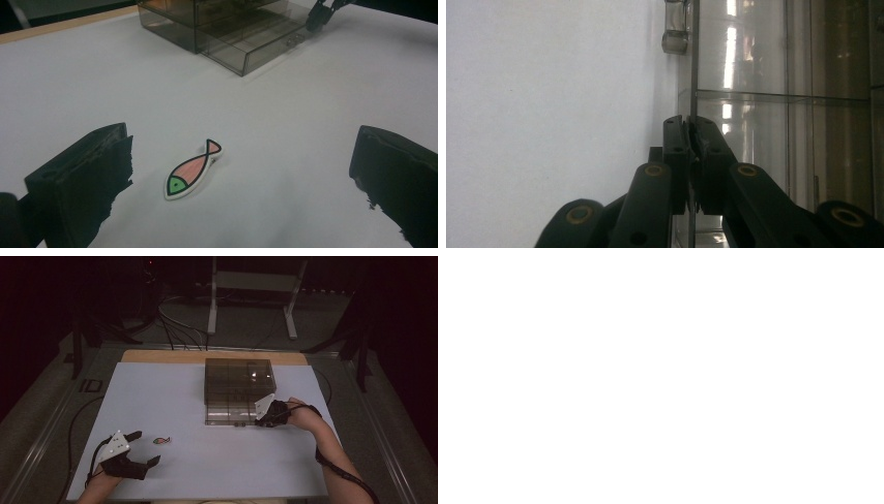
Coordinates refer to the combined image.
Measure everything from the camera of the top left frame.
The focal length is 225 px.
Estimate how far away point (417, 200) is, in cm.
6.3
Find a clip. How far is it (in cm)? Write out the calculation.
Pixel: (192, 171)
Edge pixels: (165, 197), (218, 145)
Span in the image = √((218 - 165)² + (197 - 145)²) = 74 px
True span ≈ 5.5 cm
Depth = focal length · true span / span in the image = 225 · 5.5 / 74 = 16.7 cm
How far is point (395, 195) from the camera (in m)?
0.07
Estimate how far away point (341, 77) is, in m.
0.29
